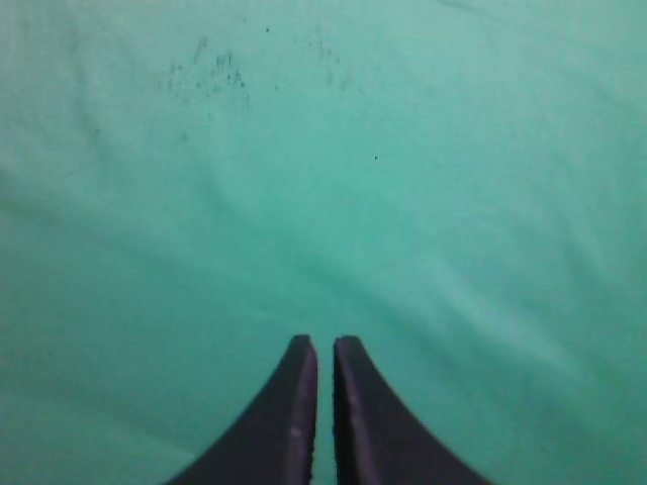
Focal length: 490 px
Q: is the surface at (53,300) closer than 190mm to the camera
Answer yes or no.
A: no
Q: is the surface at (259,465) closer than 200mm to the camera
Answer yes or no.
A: yes
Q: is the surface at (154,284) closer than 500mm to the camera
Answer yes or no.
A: yes
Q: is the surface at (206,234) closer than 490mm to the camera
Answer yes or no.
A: yes
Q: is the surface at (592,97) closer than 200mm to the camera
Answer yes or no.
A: no
